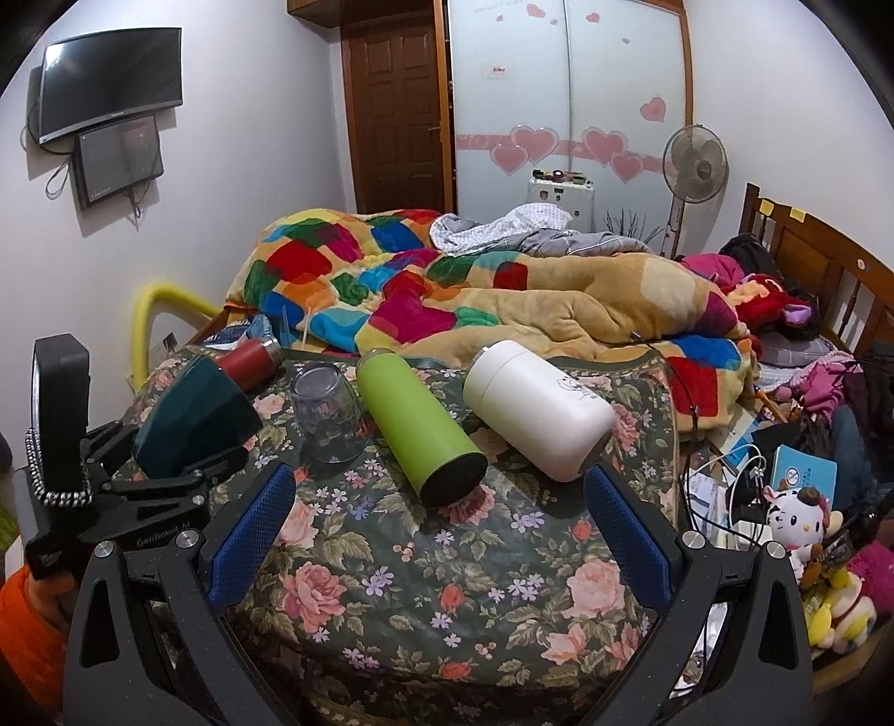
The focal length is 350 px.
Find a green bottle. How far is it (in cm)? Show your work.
Position in the image: (419, 428)
Endpoints: (386, 443), (445, 408)
Size in the image = √((445 - 386)² + (443 - 408)²) = 69 px
Actual size ≈ 6.1 cm
Distance = focal length · actual size / size in the image = 350 · 6.1 / 69 = 30.9 cm
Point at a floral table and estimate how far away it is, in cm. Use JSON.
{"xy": [425, 581], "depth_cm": 23.7}
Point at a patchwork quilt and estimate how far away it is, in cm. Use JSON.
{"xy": [447, 291], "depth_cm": 76.7}
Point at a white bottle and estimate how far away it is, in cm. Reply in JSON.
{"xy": [540, 408], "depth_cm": 27.3}
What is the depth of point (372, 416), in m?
0.339
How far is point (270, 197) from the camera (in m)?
1.729
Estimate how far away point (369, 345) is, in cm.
62.2
